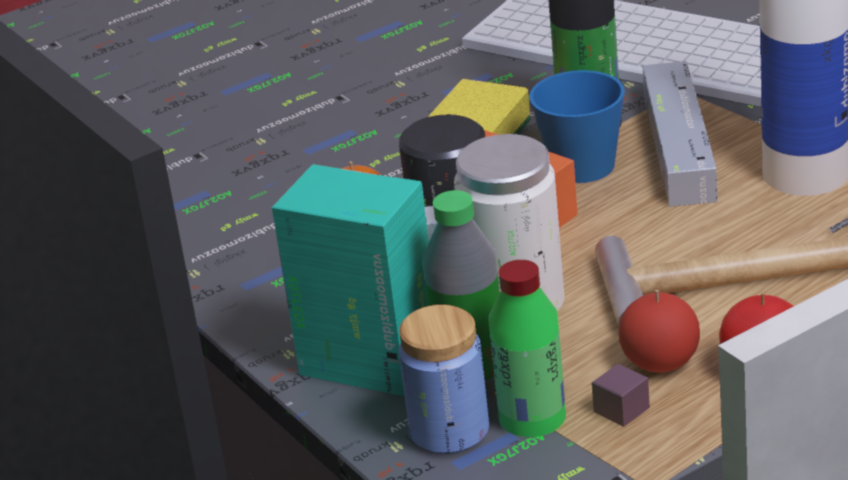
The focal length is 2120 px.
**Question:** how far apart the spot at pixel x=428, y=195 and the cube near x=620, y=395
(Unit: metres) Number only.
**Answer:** 0.29

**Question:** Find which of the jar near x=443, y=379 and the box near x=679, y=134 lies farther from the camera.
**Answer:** box

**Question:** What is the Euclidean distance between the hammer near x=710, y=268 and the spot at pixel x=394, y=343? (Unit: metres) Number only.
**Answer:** 0.28

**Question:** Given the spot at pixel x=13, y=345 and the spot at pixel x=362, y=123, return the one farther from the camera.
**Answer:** spot at pixel x=362, y=123

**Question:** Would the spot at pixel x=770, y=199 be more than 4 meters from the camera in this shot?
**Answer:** Nope

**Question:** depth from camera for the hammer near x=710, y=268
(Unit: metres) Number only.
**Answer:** 1.74

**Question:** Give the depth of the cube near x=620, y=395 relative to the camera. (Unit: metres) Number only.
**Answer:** 1.59

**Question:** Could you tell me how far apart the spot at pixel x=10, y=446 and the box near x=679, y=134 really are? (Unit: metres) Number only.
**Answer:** 0.66

